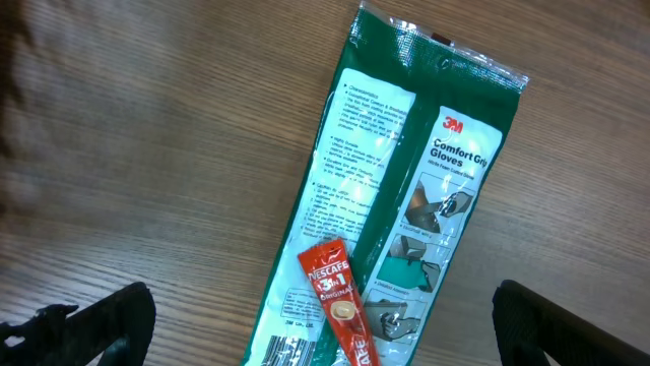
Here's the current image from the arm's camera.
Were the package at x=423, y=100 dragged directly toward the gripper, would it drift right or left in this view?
Left
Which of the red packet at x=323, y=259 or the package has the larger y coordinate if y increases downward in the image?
The red packet
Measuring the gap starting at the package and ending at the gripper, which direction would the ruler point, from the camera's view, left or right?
Left
